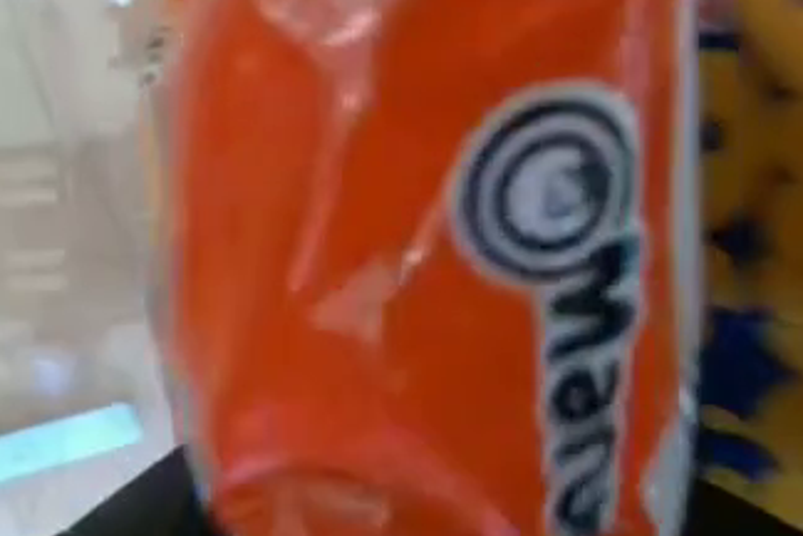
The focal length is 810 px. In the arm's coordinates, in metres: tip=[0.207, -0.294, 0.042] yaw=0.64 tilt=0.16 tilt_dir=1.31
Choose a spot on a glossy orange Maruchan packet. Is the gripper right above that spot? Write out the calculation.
Glossy orange Maruchan packet: pixel (432, 194)
Where the gripper would land: (375, 471)
Error right in the picture ~ -0.008 m (measured parallel to the ground, though from here the point appears right of the landing spot)
Error up in the picture ~ 0.042 m
Picture right, in the arm's axes = (cos(yaw), sin(yaw)) = (cos(0.64), sin(0.64)) = (0.802, 0.597)
Picture up, in the arm's axes = (-sin(yaw), cos(yaw)) = (-0.597, 0.802)
Move = error right * picture right + error up * picture up = -0.008 * (0.802, 0.597) + 0.042 * (-0.597, 0.802) = (-0.031, 0.029) m
Target = tip + move = (0.207, -0.294) + (-0.031, 0.029) = (0.176, -0.265) m
Distance to move = sqrt((-0.031)**2 + 0.029**2) = 0.042 m
Lined up (within 0.02 m)? 0.042 >= 0.02, so no
